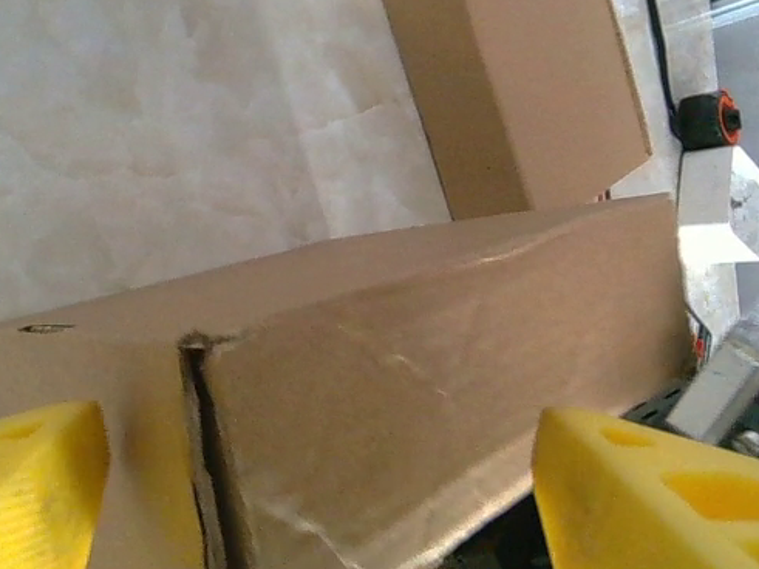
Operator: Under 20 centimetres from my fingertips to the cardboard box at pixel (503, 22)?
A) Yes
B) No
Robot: B) No
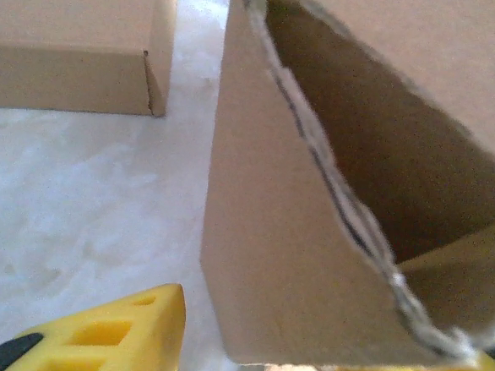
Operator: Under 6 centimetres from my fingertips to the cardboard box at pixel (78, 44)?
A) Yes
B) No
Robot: B) No
